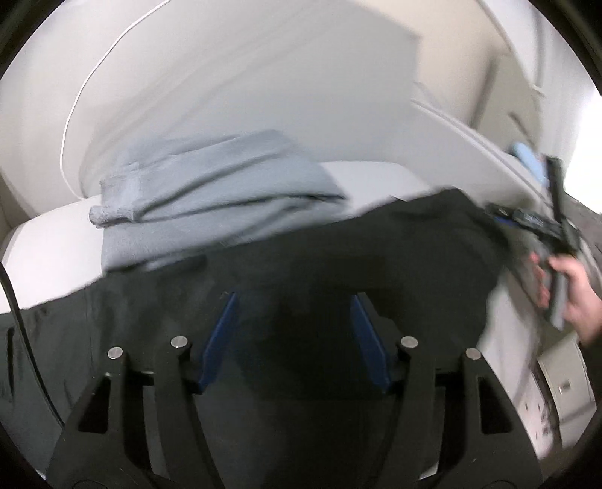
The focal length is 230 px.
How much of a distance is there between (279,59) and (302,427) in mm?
453

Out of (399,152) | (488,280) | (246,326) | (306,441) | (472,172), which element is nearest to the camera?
(306,441)

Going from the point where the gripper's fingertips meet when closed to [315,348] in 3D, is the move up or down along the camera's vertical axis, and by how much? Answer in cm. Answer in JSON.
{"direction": "down", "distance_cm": 4.4}

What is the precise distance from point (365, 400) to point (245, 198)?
0.726 ft

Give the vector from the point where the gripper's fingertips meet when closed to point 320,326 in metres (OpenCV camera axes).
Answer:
(0.018, 0.031, 0.042)

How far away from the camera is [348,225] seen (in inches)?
9.88

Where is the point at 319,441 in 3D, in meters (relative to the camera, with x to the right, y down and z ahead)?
(0.014, 0.130, 0.109)

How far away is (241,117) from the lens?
0.34 meters

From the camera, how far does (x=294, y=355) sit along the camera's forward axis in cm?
15.5

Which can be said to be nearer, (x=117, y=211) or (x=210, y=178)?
(x=117, y=211)

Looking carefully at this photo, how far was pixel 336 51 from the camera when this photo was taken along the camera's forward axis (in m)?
0.31

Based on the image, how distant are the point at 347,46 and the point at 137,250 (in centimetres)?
46.0

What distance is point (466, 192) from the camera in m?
0.43

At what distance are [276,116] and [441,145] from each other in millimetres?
402

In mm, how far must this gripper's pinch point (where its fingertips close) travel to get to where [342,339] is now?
64

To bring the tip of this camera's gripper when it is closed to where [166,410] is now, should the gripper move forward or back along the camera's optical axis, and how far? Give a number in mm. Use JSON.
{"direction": "back", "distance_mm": 90}

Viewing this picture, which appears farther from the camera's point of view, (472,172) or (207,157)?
(472,172)

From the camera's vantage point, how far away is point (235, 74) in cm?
27.9

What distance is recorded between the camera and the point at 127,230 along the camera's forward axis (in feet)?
0.64

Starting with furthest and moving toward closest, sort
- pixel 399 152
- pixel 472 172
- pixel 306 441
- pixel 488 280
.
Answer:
1. pixel 399 152
2. pixel 472 172
3. pixel 488 280
4. pixel 306 441

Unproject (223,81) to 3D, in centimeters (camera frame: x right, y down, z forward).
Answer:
(-11.2, -24.5, 27.8)

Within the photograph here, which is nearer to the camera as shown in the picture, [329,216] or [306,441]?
[306,441]

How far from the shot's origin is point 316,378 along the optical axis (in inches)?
5.61

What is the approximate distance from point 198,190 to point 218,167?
1.74 inches

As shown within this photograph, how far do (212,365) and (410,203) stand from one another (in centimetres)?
31.4

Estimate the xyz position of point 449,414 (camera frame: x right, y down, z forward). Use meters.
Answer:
(0.050, 0.057, 0.048)

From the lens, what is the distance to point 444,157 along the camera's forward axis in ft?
1.51
